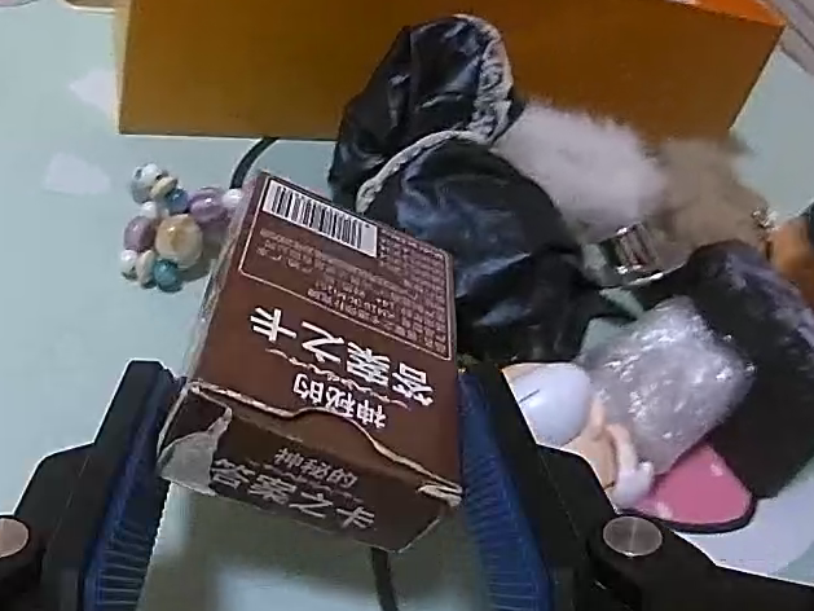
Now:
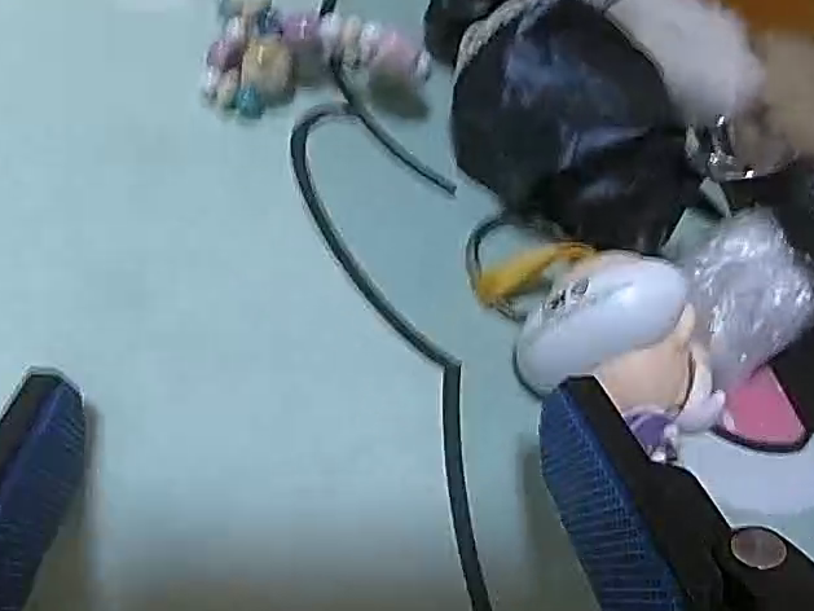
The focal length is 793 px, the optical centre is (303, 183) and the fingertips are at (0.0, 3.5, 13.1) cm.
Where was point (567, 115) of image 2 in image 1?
[457, 251]
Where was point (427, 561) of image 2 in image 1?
out of view
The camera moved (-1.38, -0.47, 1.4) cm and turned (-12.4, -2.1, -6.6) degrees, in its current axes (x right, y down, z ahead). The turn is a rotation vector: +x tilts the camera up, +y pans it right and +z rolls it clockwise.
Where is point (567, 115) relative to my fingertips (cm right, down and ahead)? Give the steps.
Same point in image 1: (457, 251)
Lens distortion: too large to triangulate
Depth by eye ≈ 15.6 cm
Right of the camera ≈ 5.4 cm
Down from the camera ≈ -1.4 cm
From the fingertips = (right, down, depth) − fingertips = (5.4, -1.4, 15.6) − (0.0, 3.5, 13.1) = (5.4, -4.9, 2.5) cm
Would the fingertips close on that exact spot? no
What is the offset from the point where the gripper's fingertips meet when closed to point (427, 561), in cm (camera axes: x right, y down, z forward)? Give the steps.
Same point in image 1: out of view, so can't triangulate
Depth by eye ≈ 12.2 cm
Right of the camera ≈ 2.1 cm
Down from the camera ≈ 6.4 cm
From the fingertips = (right, down, depth) − fingertips = (2.1, 6.4, 12.2) − (0.0, 3.5, 13.1) = (2.1, 2.9, -0.9) cm
Would the fingertips close on that exact spot? no
